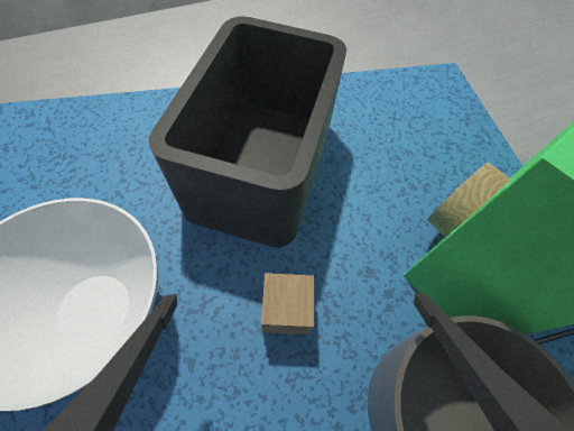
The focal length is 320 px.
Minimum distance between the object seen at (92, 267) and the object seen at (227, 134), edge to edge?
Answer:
Around 0.027 m
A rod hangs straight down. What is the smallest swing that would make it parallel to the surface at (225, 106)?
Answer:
Around 0°
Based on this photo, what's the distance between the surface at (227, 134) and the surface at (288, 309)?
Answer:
Around 0.150 m
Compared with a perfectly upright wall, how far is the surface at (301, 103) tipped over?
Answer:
Around 0°
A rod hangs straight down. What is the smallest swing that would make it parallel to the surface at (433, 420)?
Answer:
Around 90°
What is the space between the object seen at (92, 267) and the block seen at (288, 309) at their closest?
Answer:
Around 0.053 m
